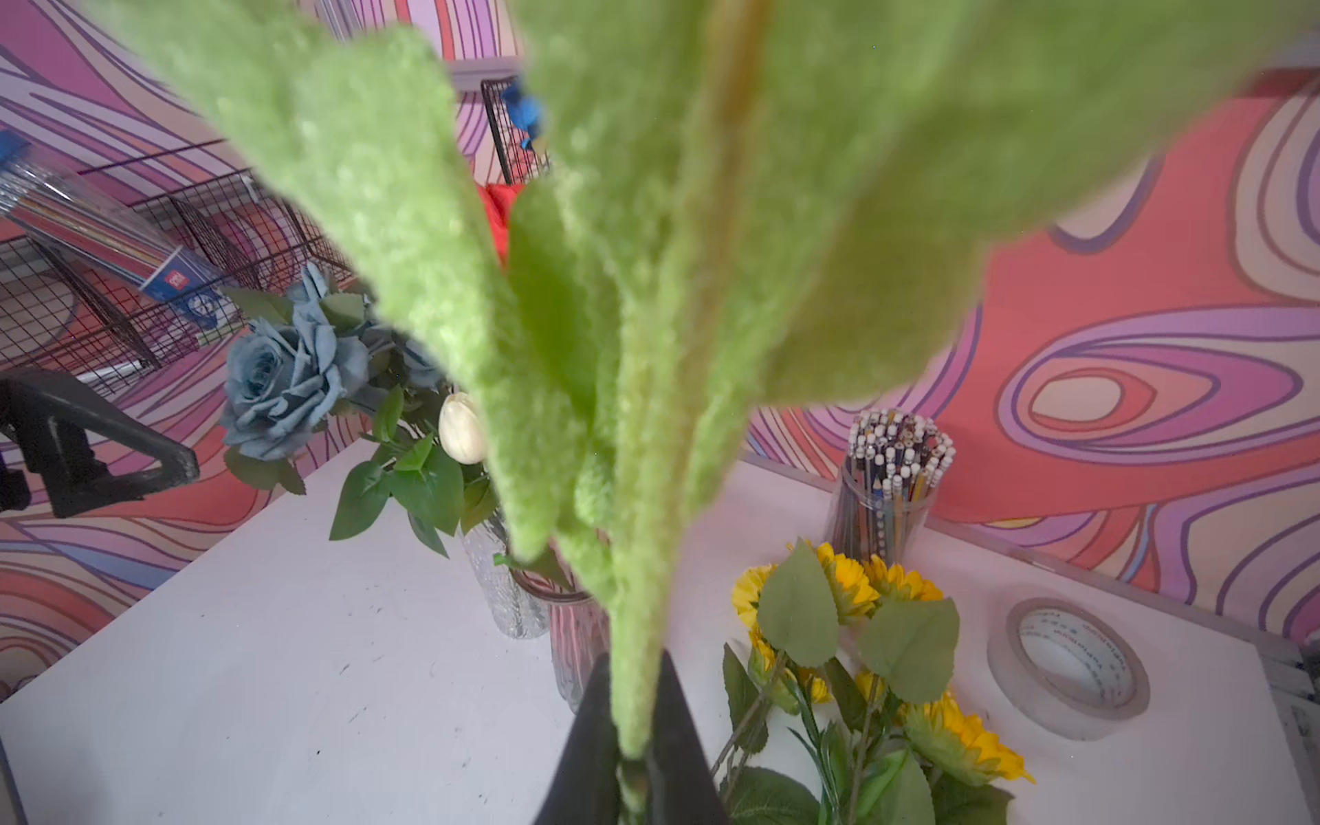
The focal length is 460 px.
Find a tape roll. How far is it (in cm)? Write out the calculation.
Pixel: (1070, 674)
Opposite edges: (1026, 716), (1107, 625)
Size in the image = √((1107 − 1026)² + (716 − 625)²) = 122 px
Real size ≈ 10.9 cm
Distance = focal length × real size ÷ size in the image = 460 × 10.9 ÷ 122 = 41.1 cm
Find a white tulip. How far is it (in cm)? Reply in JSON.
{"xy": [456, 436], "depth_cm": 30.1}
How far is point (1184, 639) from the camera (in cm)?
45.1
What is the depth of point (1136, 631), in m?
0.458
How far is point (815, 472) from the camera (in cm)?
65.2
